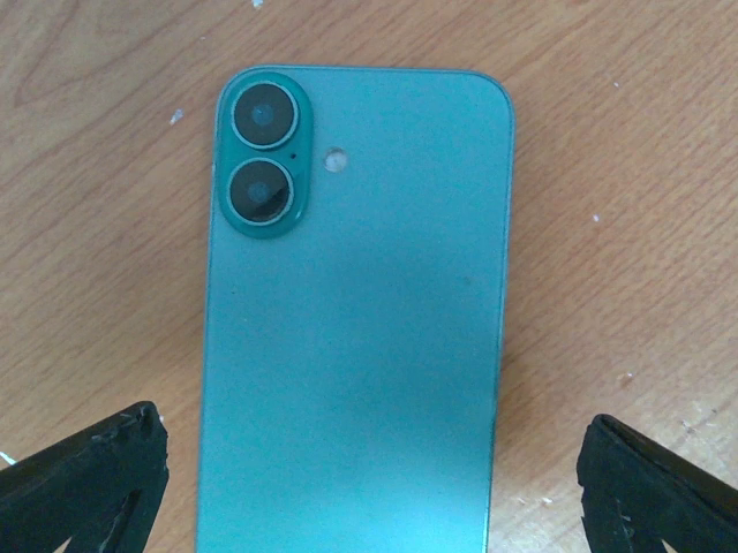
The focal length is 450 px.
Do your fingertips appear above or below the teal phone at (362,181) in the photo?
below
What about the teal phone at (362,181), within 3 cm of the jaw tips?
nope
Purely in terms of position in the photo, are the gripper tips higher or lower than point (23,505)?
higher
